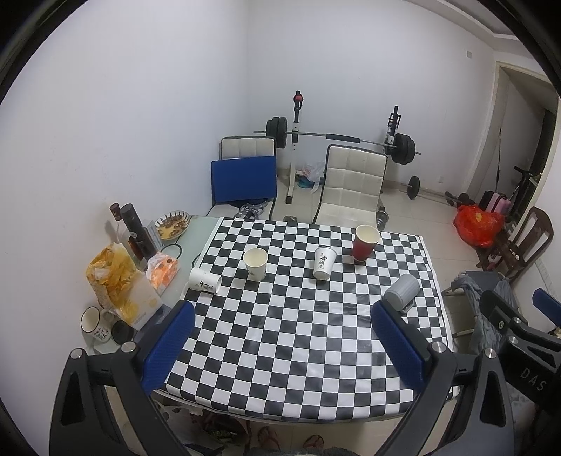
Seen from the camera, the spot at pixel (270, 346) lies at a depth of 0.51 metres.
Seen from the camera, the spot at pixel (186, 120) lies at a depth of 0.91 metres.
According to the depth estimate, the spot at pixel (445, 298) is 1.33 metres from the camera.
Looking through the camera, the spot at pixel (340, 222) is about 1.32 metres away.
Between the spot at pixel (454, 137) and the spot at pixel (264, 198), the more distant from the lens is the spot at pixel (454, 137).
